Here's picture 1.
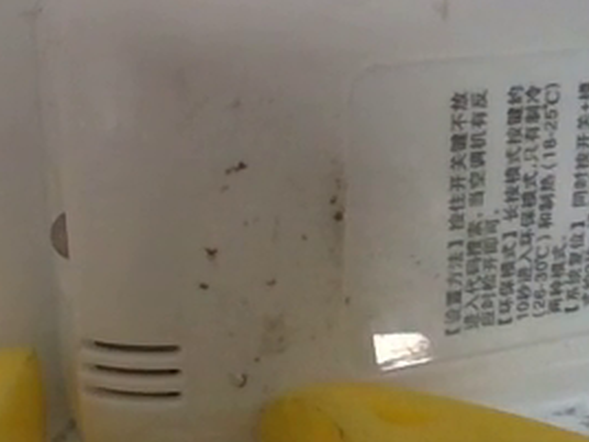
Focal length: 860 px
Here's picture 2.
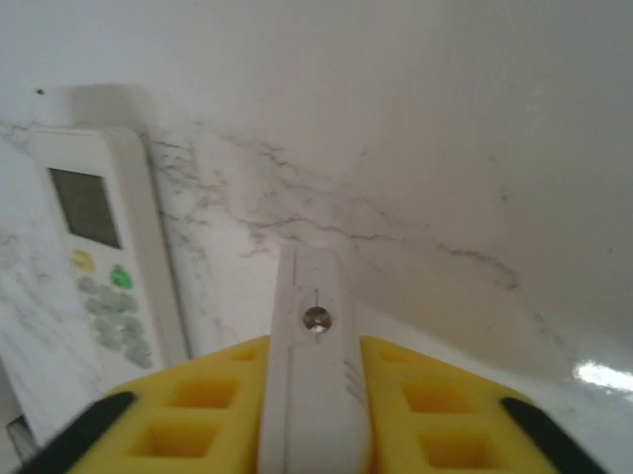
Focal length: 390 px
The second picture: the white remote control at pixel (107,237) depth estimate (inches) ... 5.4
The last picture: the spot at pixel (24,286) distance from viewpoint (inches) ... 10.1
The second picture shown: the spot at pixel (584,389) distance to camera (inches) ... 3.2
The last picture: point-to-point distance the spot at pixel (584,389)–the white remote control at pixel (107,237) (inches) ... 5.8
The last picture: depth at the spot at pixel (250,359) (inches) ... 3.1
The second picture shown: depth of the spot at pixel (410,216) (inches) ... 3.5
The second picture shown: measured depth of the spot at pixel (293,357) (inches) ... 2.6
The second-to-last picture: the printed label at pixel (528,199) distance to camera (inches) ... 3.6
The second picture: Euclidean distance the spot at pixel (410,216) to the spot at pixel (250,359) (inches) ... 1.8
